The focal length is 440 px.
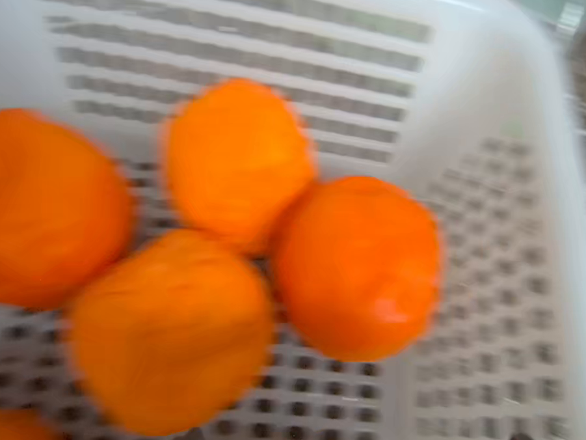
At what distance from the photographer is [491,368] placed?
0.507 ft

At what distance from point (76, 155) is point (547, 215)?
0.571 ft

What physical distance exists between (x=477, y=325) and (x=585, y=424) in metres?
0.06

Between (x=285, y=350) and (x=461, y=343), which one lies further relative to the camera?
(x=285, y=350)

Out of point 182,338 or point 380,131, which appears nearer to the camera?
point 182,338

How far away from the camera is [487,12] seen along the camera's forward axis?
0.17 m

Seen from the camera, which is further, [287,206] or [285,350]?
[285,350]

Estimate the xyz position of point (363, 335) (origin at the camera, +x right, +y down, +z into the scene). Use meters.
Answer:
(0.027, 0.040, 0.159)

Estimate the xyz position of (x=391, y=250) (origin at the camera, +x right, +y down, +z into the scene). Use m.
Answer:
(0.038, 0.011, 0.163)

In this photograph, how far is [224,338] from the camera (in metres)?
0.15

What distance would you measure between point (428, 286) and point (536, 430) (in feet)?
0.18

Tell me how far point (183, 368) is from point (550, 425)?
11.7 cm

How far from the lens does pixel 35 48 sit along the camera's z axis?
208 millimetres

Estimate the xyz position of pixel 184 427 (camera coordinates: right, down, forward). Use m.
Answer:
(-0.034, 0.063, 0.150)

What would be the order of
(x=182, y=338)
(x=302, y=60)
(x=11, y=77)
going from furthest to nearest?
(x=11, y=77) > (x=302, y=60) > (x=182, y=338)

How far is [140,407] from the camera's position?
0.15m

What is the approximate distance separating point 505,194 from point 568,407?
75 millimetres

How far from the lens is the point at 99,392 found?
0.15 m

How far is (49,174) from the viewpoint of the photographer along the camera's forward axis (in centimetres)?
16.9

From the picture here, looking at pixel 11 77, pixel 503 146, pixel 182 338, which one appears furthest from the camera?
pixel 11 77

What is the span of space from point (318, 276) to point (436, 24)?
0.368 ft

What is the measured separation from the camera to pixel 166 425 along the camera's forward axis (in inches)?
5.82

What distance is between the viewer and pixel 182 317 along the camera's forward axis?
14.9cm
